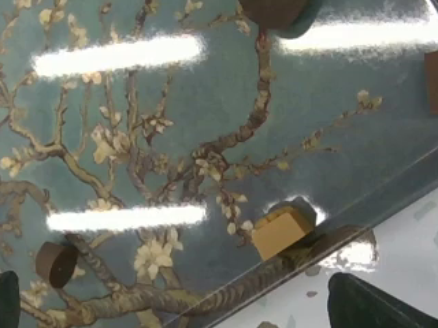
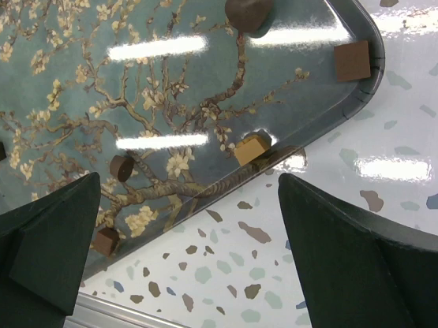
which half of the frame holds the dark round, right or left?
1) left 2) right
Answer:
1
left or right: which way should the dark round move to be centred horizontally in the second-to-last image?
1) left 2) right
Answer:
2
